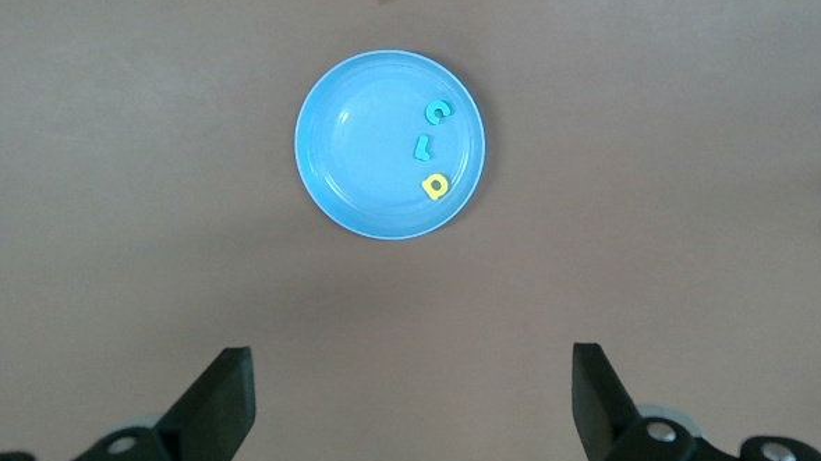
the bright blue plate at (x=364, y=167) less than 20 inches from the end effector fingertips
(Y/N)
Y
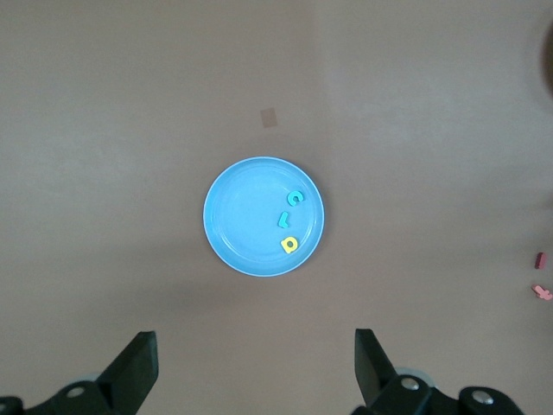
the bright blue plate at (x=246, y=201) less than 30 inches from the end effector fingertips
(Y/N)
Y
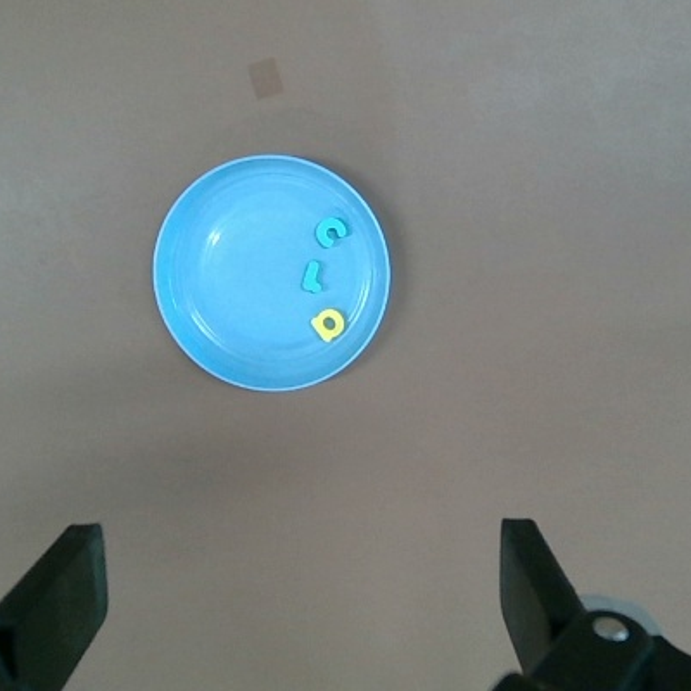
the bright blue plate at (x=237, y=246) less than 10 inches from the end effector fingertips
(Y/N)
N
